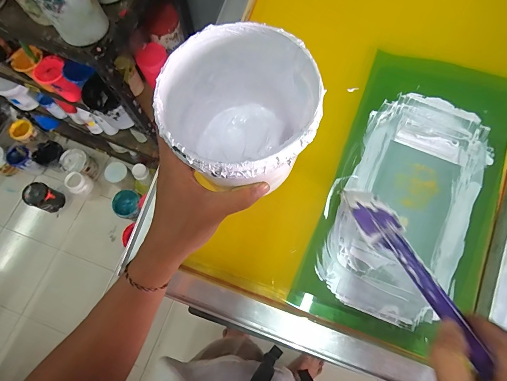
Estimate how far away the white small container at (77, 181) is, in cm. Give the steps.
Edges: (64, 183), (93, 183)
True size ≈ 13.6 cm
Size in the image = 93 - 64 = 29 px
Focal length ≈ 300 px
Distance from the camera = focal length × true size / size in the image = 300 × 13.6 / 29 = 140.7 cm
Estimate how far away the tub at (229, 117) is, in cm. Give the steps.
Edges: (153, 107), (322, 107)
True size ≈ 15.7 cm
Size in the image = 322 - 153 = 169 px
Distance from the camera = focal length × true size / size in the image = 300 × 15.7 / 169 = 27.9 cm
